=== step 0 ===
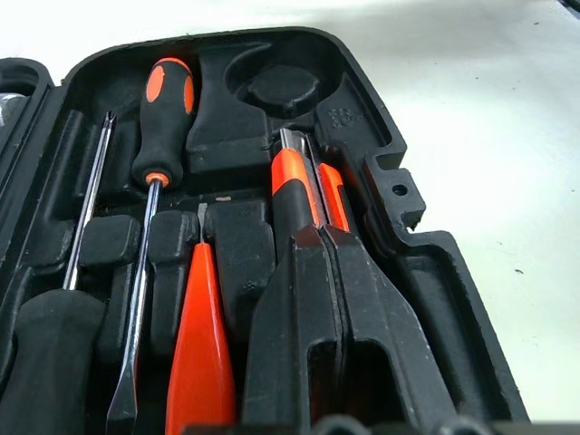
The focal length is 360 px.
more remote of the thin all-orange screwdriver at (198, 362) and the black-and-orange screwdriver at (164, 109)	the black-and-orange screwdriver
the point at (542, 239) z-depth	136 millimetres
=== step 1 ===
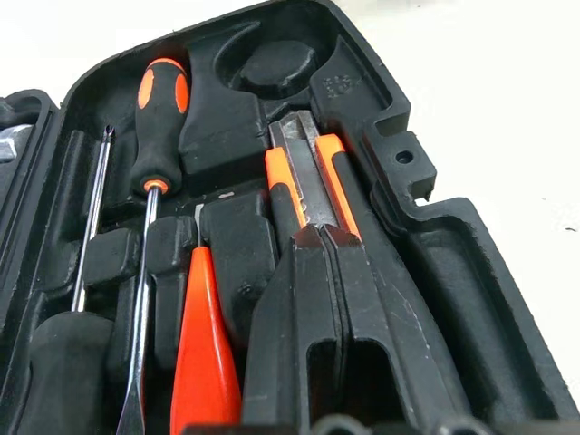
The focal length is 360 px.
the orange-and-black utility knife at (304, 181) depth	123 millimetres
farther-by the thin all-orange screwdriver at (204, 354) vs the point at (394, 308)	29 millimetres
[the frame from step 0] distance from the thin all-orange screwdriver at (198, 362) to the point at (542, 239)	131 millimetres
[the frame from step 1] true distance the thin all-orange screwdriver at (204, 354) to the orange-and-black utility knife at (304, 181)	63 millimetres
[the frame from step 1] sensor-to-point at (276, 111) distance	147 millimetres
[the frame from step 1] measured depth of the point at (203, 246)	117 millimetres
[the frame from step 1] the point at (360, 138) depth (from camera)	124 millimetres
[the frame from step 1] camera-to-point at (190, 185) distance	142 millimetres
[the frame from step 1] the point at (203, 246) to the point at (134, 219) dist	45 millimetres
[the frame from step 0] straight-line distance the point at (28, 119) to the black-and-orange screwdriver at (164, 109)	58 millimetres
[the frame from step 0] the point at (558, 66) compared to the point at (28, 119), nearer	the point at (28, 119)
